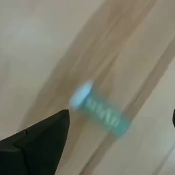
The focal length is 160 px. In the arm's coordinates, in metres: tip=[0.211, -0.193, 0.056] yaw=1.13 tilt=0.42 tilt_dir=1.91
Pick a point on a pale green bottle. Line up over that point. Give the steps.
Pale green bottle: at (99, 109)
Going straight down, the gripper lands at: (98, 103)
Gap right in the image ≈ 0.001 m
Gap up in the image ≈ -0.006 m
Image right, in the arm's axes = (cos(yaw), sin(yaw)) = (cos(1.13), sin(1.13)) = (0.427, 0.904)
Image up, in the arm's axes = (-sin(yaw), cos(yaw)) = (-0.904, 0.427)
Move = gap right × image right + gap up × image up = 0.001 × (0.427, 0.904) + (-0.006) × (-0.904, 0.427) = (0.006, -0.002) m
Goal = tip + move = (0.211, -0.193) + (0.006, -0.002) = (0.217, -0.195) m
Distance to move = √(0.006² + (-0.002)²) = 0.006 m
Lined up before the move (within 0.02 m)? 0.006 < 0.02, so yes
